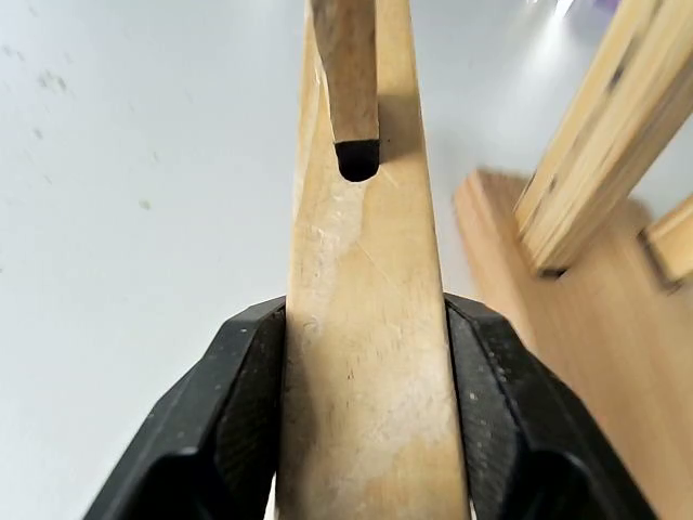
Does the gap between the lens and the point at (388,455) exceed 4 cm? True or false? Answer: True
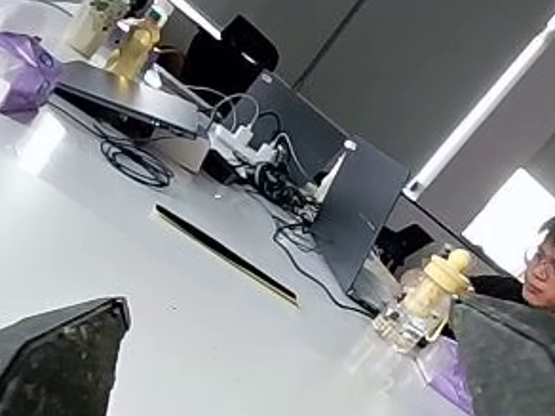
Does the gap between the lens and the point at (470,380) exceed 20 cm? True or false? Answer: False
